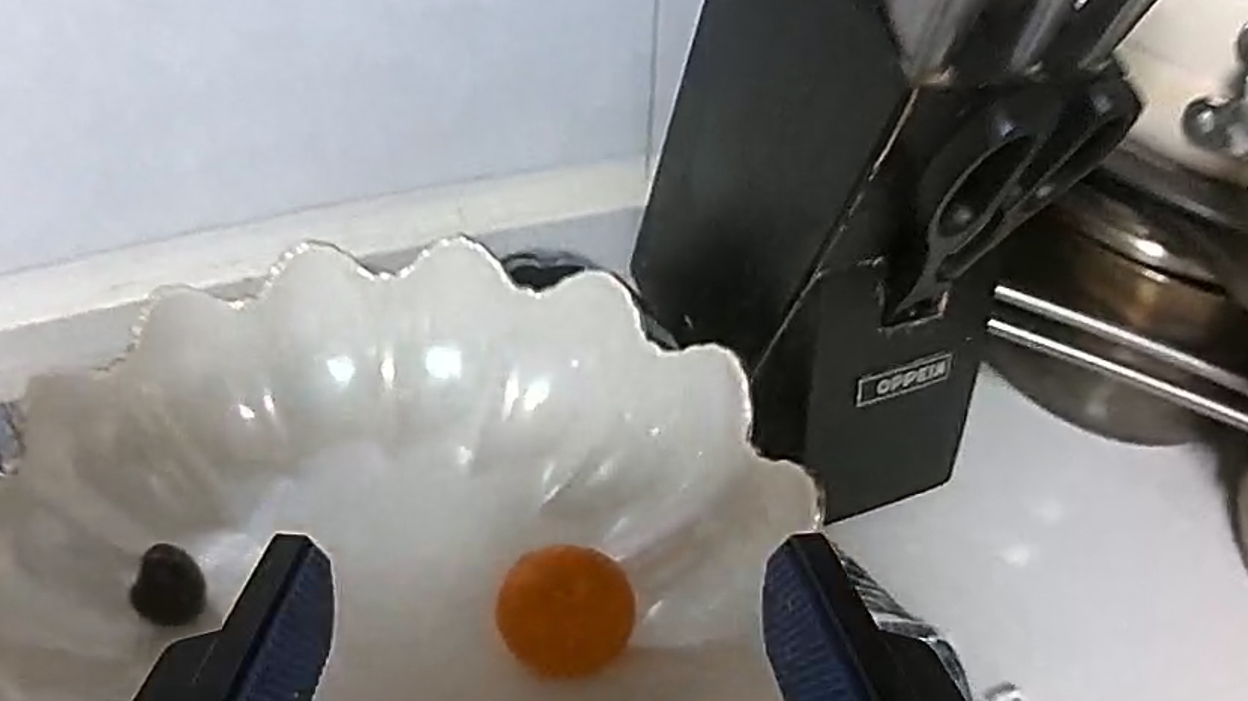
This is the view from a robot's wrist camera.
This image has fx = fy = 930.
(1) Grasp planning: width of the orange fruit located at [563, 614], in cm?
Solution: 4.5 cm
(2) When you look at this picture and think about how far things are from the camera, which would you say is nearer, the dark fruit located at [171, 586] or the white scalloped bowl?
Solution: the dark fruit
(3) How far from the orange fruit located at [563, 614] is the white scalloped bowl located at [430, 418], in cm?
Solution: 11.4 cm
